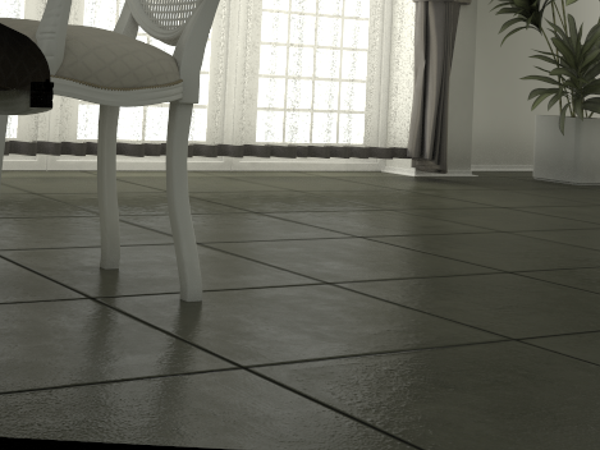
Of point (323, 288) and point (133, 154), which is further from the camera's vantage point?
point (133, 154)

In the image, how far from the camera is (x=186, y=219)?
240cm

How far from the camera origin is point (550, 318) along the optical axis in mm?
2494

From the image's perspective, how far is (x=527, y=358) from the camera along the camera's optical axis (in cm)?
212

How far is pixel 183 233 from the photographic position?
2.40 meters

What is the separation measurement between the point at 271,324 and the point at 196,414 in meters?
0.63

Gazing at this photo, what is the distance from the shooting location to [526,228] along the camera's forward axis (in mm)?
4081

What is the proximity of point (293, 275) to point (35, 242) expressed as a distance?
744 millimetres

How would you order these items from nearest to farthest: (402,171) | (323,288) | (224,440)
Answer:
1. (224,440)
2. (323,288)
3. (402,171)

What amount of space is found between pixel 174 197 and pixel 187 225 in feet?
0.22

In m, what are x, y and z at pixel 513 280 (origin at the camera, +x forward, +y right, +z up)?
(2.95, 0.53, -0.13)

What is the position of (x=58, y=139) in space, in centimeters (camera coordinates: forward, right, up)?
(481, -104, 36)

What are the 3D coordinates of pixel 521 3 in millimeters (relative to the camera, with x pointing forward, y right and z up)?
(6181, 1214, 1207)

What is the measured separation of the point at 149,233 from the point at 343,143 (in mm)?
2446

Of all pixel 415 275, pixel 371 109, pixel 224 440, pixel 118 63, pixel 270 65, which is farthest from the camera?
pixel 371 109

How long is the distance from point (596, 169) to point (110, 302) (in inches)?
171

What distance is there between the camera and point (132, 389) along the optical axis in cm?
174

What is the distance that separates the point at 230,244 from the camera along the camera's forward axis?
3.24 m

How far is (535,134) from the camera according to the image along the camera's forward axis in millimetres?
6343

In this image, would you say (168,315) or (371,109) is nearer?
(168,315)

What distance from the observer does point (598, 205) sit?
5.09 metres

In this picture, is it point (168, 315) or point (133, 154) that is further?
point (133, 154)

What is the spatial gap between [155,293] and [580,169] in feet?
13.4
